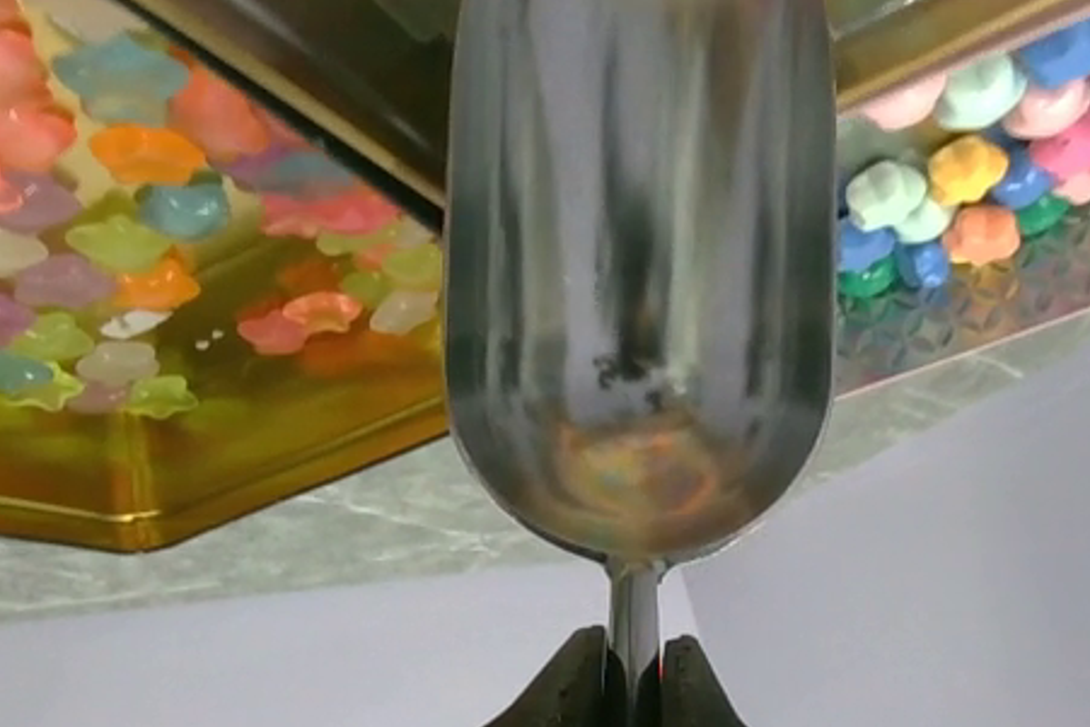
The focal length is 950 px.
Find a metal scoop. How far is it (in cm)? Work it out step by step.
Position in the image: (641, 216)
Opposite edges: (474, 472), (795, 477)
Span in the image = √((795 - 474)² + (477 - 472)²) = 321 px
Actual span ≈ 4.6 cm
Distance = focal length × actual span / span in the image = 950 × 4.6 / 321 = 13.6 cm
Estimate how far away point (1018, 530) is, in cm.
59.9
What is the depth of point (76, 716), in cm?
55.8
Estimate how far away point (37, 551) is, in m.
0.480
